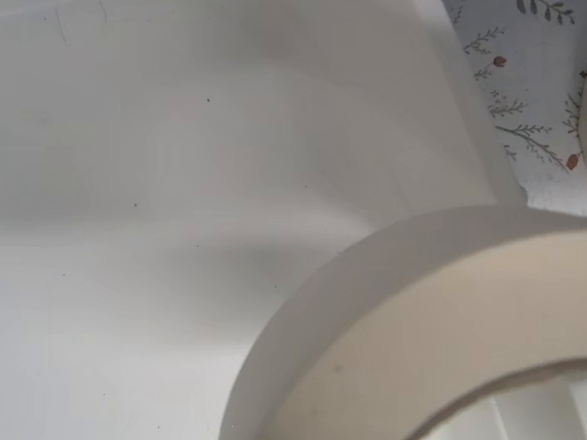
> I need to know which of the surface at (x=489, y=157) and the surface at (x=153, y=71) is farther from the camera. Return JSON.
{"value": "surface at (x=153, y=71)"}
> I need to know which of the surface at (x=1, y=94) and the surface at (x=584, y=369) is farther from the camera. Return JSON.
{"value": "surface at (x=1, y=94)"}
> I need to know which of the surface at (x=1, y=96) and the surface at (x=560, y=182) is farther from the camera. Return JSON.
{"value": "surface at (x=560, y=182)"}
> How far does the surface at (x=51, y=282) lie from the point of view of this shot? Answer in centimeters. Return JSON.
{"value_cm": 21.9}
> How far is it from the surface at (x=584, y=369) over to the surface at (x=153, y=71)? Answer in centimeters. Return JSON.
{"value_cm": 20.6}
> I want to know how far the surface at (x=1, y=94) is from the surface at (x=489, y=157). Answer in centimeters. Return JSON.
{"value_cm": 19.9}
